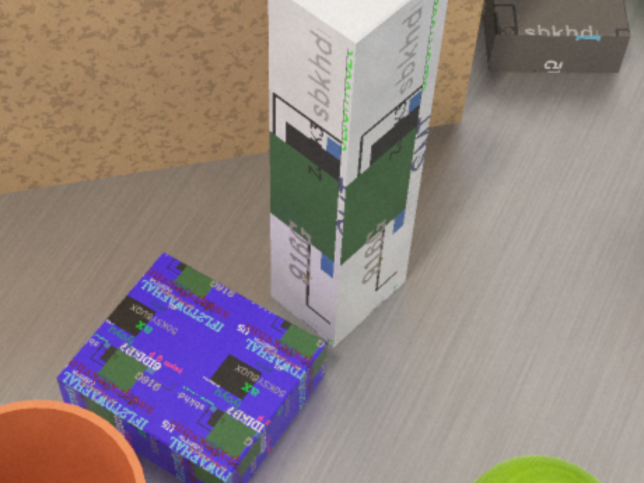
> The surface at (394, 252) and the surface at (220, 401): distance? Use mm.
98
> What is the distance between the surface at (24, 69) and the surface at (370, 94), measured point to point? Use mm.
178
> Kindly provide the distance between the surface at (409, 93) and the surface at (326, 280). Use mm.
98
> How far into the scene is the surface at (326, 280), counting from the camera? Use mm.
513
> Quick one: the surface at (409, 93) nearer the lens than the surface at (24, 69)?
yes
> Let me know the depth of the surface at (220, 401). Use mm.
501
> Checking: how far is the surface at (571, 431) from my camera right now? Use mm.
530
